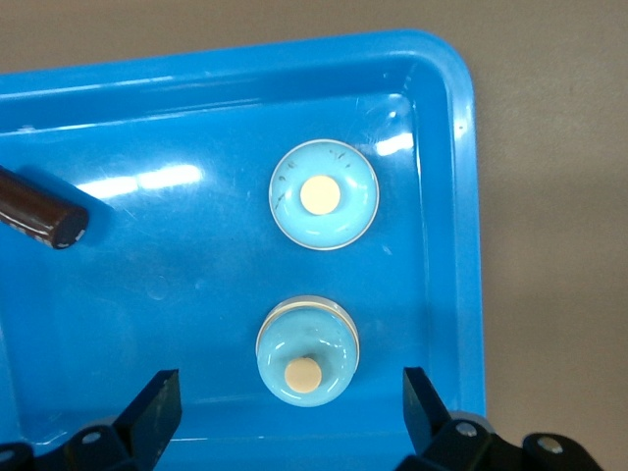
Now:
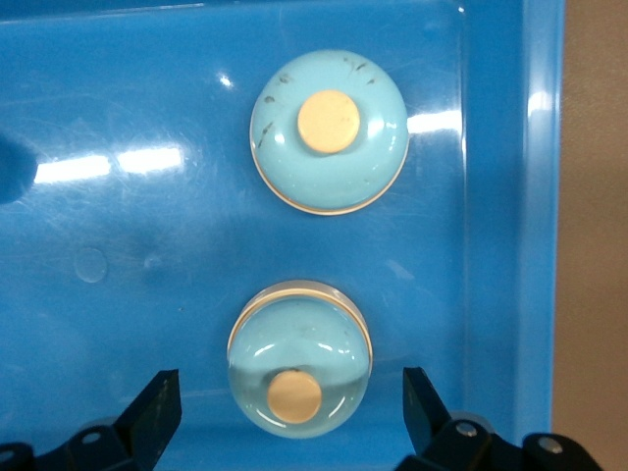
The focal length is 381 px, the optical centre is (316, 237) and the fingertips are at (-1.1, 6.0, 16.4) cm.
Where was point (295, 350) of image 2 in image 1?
[303, 345]
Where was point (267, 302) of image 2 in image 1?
[283, 312]
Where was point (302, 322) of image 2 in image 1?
[308, 325]
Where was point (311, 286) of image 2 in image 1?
[314, 299]
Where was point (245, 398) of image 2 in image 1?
[270, 380]
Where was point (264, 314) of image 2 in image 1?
[281, 320]
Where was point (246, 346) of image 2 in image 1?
[269, 343]
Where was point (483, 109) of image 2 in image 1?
[429, 166]
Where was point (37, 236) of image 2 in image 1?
[120, 267]
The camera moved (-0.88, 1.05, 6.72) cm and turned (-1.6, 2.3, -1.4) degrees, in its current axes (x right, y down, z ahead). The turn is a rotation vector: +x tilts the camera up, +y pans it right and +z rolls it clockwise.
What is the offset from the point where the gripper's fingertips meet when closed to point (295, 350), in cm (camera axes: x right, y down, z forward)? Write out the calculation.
Match in image 1: (303, 345)
Lens distortion: small
Corrected for the turn = (303, 345) rotated by (1.6, -2.3, 1.4) degrees = (285, 333)
Parallax in y = 333 − 350 = -17 px
Pixels from centre = 333 − 237 = 96 px
Depth = (focal length × move down − pixels from centre × move ahead) / parallax = (381 × 1.05 − 96 × 6.72) / (-17) = (400.05 − 645.12) / (-17) = -245.07 / (-17) = 14.4 cm
Right of the camera = (x − centre x) × depth / focal length = (295 − 316) × 14.4 / 381 = -0.8 cm
Down from the camera = (y − centre y) × depth / focal length = (350 − 237) × 14.4 / 381 = 4.3 cm
Offset = (right, down, depth) − fingertips = (-0.8, 4.3, 14.4) − (-1.1, 6.0, 16.4) = (0.3, -1.7, -2.0) cm
Between the fingers? no
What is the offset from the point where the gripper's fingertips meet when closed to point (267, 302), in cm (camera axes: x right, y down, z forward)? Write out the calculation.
Match in image 1: (283, 312)
Lens distortion: small
Corrected for the turn = (283, 312) rotated by (1.6, -2.3, 1.4) degrees = (266, 300)
Parallax in y = 300 − 302 = -2 px, too small to triangulate
Depth by eye ≈ 15.7 cm
Right of the camera = (x − centre x) × depth / focal length = (267 − 316) × 15.7 / 381 = -2.0 cm
Down from the camera = (y − centre y) × depth / focal length = (302 − 237) × 15.7 / 381 = 2.7 cm
Offset = (right, down, depth) − fingertips = (-2.0, 2.7, 15.7) − (-1.1, 6.0, 16.4) = (-0.9, -3.3, -0.7) cm
Between the fingers? no
